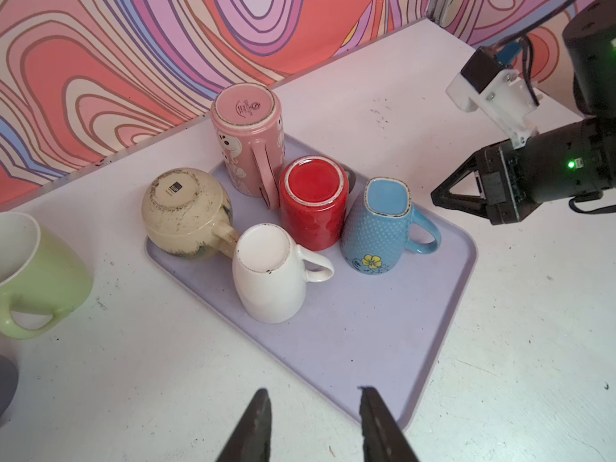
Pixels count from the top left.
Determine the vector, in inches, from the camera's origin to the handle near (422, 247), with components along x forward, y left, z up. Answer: (15.6, -5.5, -0.5)
